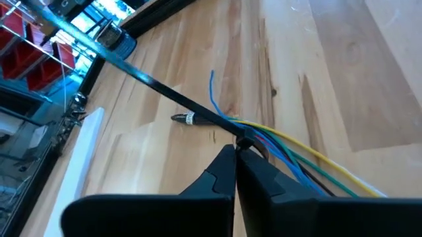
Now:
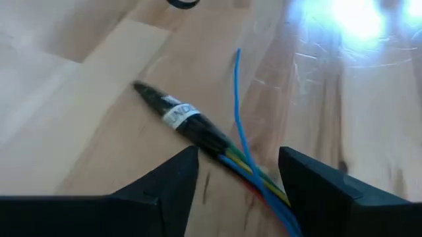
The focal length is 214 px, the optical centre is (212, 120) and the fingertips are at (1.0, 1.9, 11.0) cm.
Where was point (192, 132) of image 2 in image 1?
[199, 120]
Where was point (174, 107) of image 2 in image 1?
[187, 116]
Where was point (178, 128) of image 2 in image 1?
[193, 123]
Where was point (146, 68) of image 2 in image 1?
[176, 108]
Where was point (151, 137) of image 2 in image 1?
[187, 133]
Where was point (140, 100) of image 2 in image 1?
[178, 122]
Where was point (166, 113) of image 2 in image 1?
[186, 120]
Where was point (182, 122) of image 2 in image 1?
[194, 119]
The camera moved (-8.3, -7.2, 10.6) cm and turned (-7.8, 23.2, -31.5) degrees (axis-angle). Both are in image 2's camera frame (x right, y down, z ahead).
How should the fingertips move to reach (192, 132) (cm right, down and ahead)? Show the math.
In image 1: (199, 120)
Lens distortion: small
Corrected for the turn = (199, 120) rotated by (7.8, -23.2, 31.5) degrees = (119, 57)
Disparity in y = 57 - 132 = -75 px
Pixels from centre = 57 - 120 = -63 px
Depth = (focal length · move down - pixels from centre · move ahead) / disparity = (214 · (-7.2) - (-63) · 10.6) / (-75) = (-1540.8 - (-667.8)) / (-75) = -873 / (-75) = 11.6 cm
Right of the camera = (x - centre x) · depth / focal length = (192 - 212) · 11.6 / 214 = -1.1 cm
Down from the camera = (y - centre y) · depth / focal length = (132 - 120) · 11.6 / 214 = 0.7 cm
From the fingertips = (right, down, depth) - fingertips = (-1.1, 0.7, 11.6) - (1.0, 1.9, 11.0) = (-2.1, -1.2, 0.6) cm
If I closed now, would that point be between the fingertips? maybe
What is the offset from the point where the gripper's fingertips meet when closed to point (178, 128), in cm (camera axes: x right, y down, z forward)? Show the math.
In image 1: (193, 123)
Lens distortion: small
Corrected for the turn = (193, 123) rotated by (7.8, -23.2, 31.5) degrees = (111, 56)
Disparity in y = 56 - 128 = -72 px
Pixels from centre = 56 - 120 = -64 px
Depth = (focal length · move down - pixels from centre · move ahead) / disparity = (214 · (-7.2) - (-64) · 10.6) / (-72) = (-1540.8 - (-678.4)) / (-72) = -862.4 / (-72) = 12.0 cm
Right of the camera = (x - centre x) · depth / focal length = (178 - 212) · 12.0 / 214 = -1.9 cm
Down from the camera = (y - centre y) · depth / focal length = (128 - 120) · 12.0 / 214 = 0.4 cm
From the fingertips = (right, down, depth) - fingertips = (-1.9, 0.4, 12.0) - (1.0, 1.9, 11.0) = (-2.9, -1.5, 1.0) cm
If I closed now, would that point be between the fingertips? maybe
